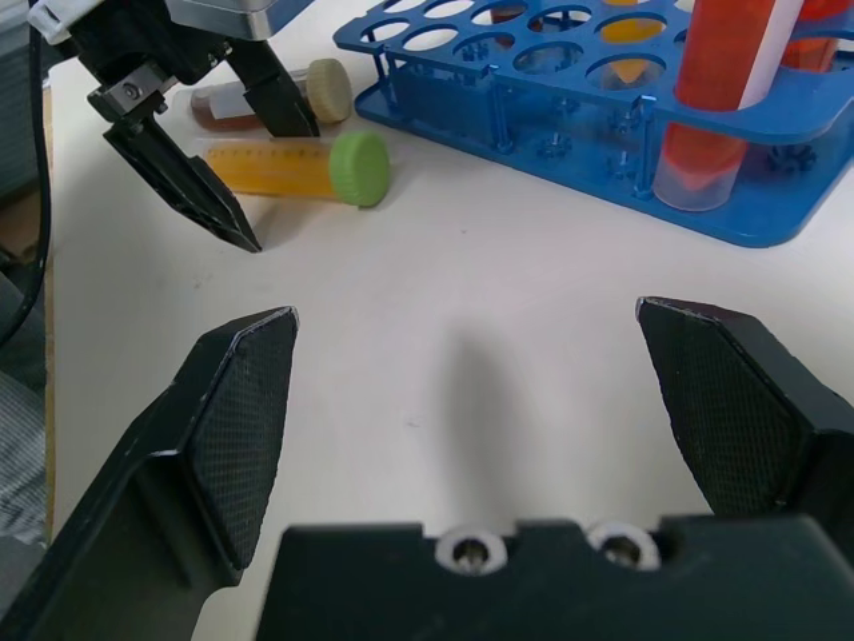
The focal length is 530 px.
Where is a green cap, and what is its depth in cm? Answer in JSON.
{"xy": [360, 167], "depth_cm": 23.0}
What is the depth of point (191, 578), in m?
0.07
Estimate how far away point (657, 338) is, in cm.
9.8
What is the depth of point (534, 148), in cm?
23.5
